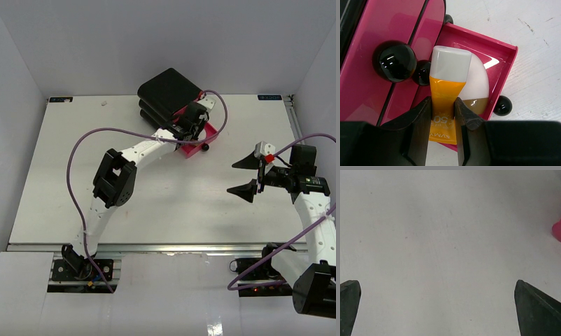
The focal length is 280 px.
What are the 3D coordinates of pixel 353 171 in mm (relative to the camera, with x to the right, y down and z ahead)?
(-163, -136, 464)

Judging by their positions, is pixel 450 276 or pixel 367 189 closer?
pixel 450 276

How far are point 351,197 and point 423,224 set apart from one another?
0.419ft

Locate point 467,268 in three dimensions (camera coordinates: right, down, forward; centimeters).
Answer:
(2.4, 2.1, 38.0)

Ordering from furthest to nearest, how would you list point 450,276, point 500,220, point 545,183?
1. point 545,183
2. point 500,220
3. point 450,276

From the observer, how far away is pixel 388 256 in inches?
15.26

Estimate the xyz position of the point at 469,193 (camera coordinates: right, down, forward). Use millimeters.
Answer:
(30, -94, 444)

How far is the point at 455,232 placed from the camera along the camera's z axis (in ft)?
1.340

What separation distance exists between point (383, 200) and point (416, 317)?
19.5 centimetres

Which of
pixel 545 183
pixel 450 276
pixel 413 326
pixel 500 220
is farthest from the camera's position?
pixel 545 183

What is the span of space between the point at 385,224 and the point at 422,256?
0.077 metres

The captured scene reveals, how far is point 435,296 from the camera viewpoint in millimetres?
360

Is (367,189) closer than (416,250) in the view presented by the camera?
No

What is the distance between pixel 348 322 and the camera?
5.27 inches

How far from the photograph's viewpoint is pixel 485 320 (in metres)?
0.346

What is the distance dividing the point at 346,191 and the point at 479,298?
0.890ft

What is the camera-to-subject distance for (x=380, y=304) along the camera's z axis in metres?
0.354

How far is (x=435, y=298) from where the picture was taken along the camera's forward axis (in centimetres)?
35.8

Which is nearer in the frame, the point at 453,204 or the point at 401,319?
the point at 401,319

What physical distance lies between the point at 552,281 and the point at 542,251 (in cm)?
4.7

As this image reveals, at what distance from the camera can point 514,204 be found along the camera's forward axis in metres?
0.435

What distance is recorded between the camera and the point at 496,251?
1.291ft

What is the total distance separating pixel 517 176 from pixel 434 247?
0.192 m
